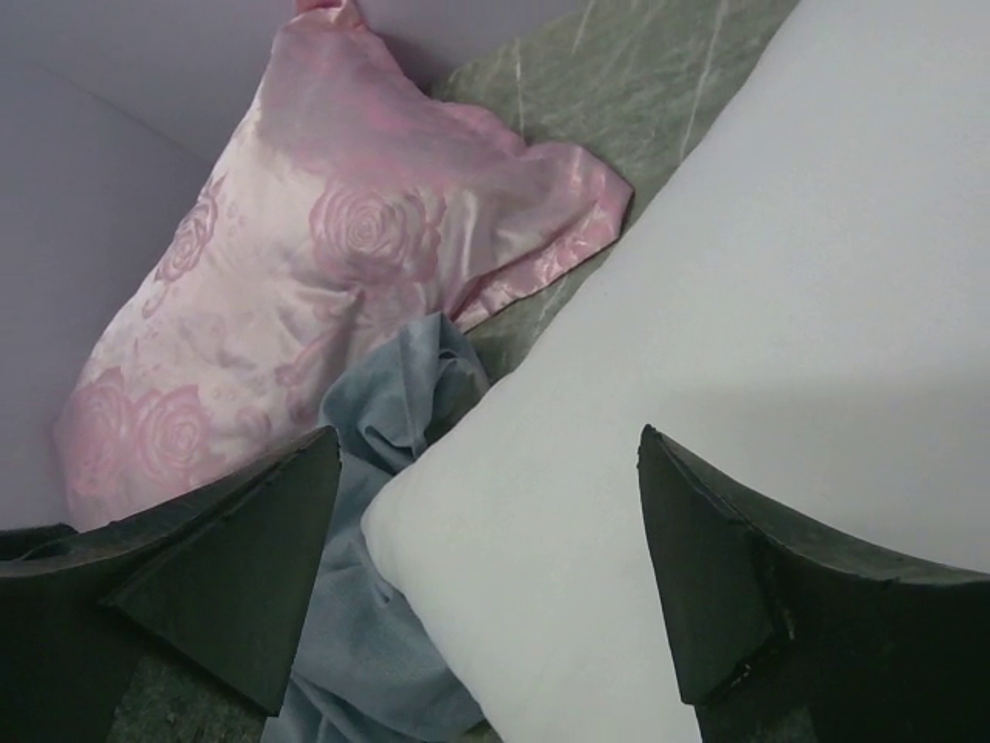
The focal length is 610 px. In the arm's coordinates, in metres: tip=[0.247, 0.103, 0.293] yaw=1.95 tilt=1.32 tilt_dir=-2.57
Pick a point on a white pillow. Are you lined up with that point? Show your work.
White pillow: pixel (789, 316)
Spot straight below the gripper: (651, 497)
Gap right in the image ≈ 0.056 m
Gap up in the image ≈ 0.056 m
Image right, in the arm's axes = (cos(yaw), sin(yaw)) = (cos(1.95), sin(1.95)) = (-0.370, 0.929)
Image up, in the arm's axes = (-sin(yaw), cos(yaw)) = (-0.929, -0.370)
Move = gap right × image right + gap up × image up = 0.056 × (-0.370, 0.929) + 0.056 × (-0.929, -0.370) = (-0.073, 0.031) m
Goal = tip + move = (0.247, 0.103) + (-0.073, 0.031) = (0.174, 0.134) m
Length of the move = √((-0.073)² + 0.031²) = 0.079 m
Lined up (within 0.02 m)? 0.079 ≥ 0.02, so no
